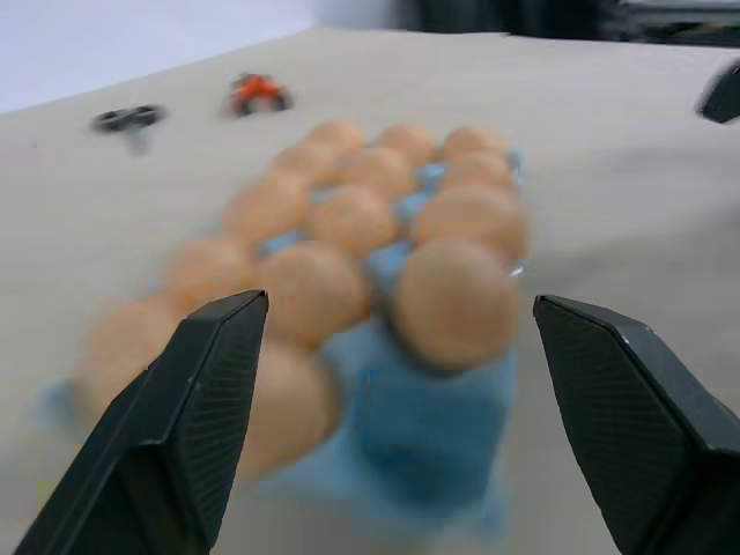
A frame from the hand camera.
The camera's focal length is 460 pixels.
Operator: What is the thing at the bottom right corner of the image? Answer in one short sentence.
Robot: It is a dark, ridged gripper finger.
Operator: In terms of depth, which comes first from the camera: the spot at pixel column 229, row 110 or the spot at pixel column 190, row 415?
Robot: spot at pixel column 190, row 415
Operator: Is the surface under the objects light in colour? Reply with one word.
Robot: Yes
Operator: Compare the spot at pixel column 187, row 497 with the spot at pixel column 354, row 326: which one is closer to the camera?
Robot: spot at pixel column 187, row 497
Operator: how about the egg carton seen at column 429, row 416, is it farther than 0.3 m from the camera
(yes/no)
Robot: No.
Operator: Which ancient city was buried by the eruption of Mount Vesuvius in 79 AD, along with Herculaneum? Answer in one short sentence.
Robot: It was the Roman city of Pompeii.
Operator: From the camera, how far is the spot at pixel column 237, row 243 in meters? Digits only.
Robot: 0.194
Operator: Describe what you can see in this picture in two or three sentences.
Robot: A blue tray of brown eggs sits on a pale tabletop between two dark gripper fingers, and one of its front slots is empty. Behind it are a small orange object with dark wheel-like parts and a small dark object. The picture is rather blurry.
